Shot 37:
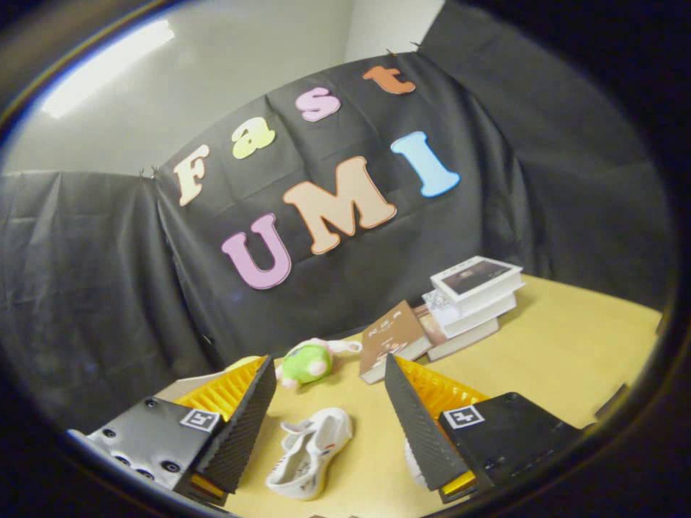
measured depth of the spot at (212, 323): 991 millimetres.
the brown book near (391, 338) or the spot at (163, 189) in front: The brown book near (391, 338).
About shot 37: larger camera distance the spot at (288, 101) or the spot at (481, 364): The spot at (288, 101).
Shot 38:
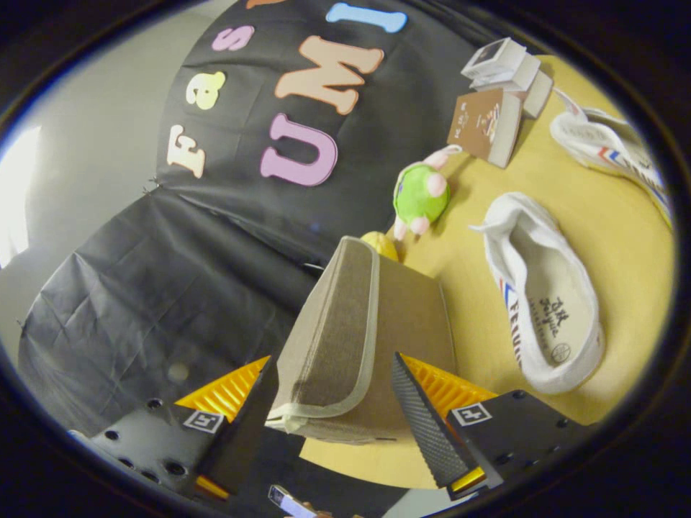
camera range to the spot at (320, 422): 109 millimetres.
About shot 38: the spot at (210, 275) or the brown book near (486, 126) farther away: The spot at (210, 275).
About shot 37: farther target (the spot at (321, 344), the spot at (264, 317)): The spot at (264, 317).
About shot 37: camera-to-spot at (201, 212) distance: 1027 millimetres.
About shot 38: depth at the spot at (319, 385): 128 millimetres.
